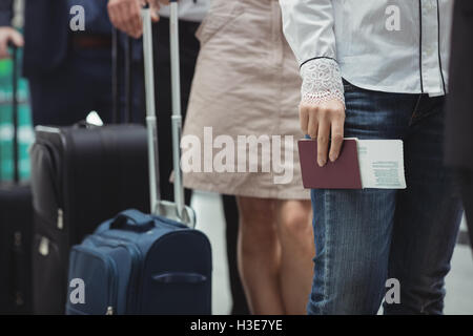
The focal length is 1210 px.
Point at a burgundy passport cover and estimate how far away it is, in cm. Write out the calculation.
Pixel: (330, 170)
Opposite edges: (301, 162), (358, 172)
Span in pixels = √((358 − 301)² + (172 − 162)²) = 58 px
Physical span ≈ 11.1 cm
Depth = focal length × physical span / span in pixels = 1210 × 11.1 / 58 = 231.6 cm
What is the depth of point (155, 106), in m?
3.086
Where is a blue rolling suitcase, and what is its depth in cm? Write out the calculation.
Pixel: (145, 239)
Opposite edges: (132, 312), (177, 3)
Span in pixels = √((177 − 132)² + (312 − 3)²) = 312 px
Physical span ≈ 73.3 cm
Depth = focal length × physical span / span in pixels = 1210 × 73.3 / 312 = 284.3 cm
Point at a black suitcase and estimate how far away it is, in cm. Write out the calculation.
Pixel: (81, 191)
Opposite edges: (35, 313), (129, 44)
Span in pixels = √((129 − 35)² + (313 − 44)²) = 285 px
Physical span ≈ 74.5 cm
Depth = focal length × physical span / span in pixels = 1210 × 74.5 / 285 = 316.3 cm
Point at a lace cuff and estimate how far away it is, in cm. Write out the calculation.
Pixel: (321, 82)
Opposite edges: (319, 59), (323, 102)
Span in pixels = √((323 − 319)² + (102 − 59)²) = 43 px
Physical span ≈ 8.0 cm
Depth = focal length × physical span / span in pixels = 1210 × 8.0 / 43 = 225.1 cm
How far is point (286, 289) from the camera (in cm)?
293.5
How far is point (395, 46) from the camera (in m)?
2.302
